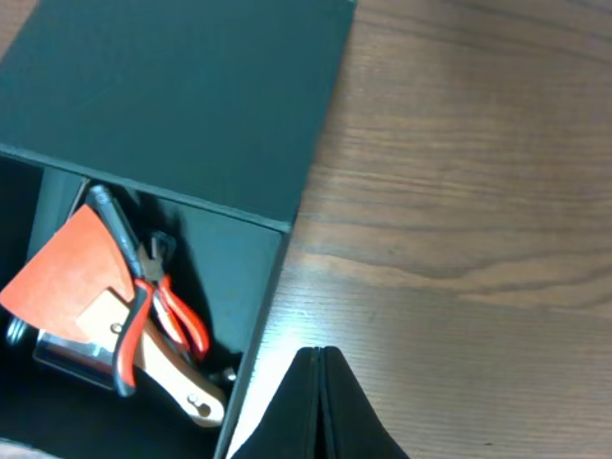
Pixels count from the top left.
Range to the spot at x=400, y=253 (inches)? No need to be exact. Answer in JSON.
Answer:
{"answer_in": 13}
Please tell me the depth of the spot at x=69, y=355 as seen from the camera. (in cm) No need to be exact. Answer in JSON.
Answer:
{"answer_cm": 33}
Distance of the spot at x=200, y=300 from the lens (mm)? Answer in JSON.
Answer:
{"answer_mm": 329}
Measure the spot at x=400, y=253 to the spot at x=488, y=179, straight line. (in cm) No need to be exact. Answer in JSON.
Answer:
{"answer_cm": 9}
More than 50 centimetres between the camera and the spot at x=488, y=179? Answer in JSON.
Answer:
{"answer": false}
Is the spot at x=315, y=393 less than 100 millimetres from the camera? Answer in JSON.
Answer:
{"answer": true}
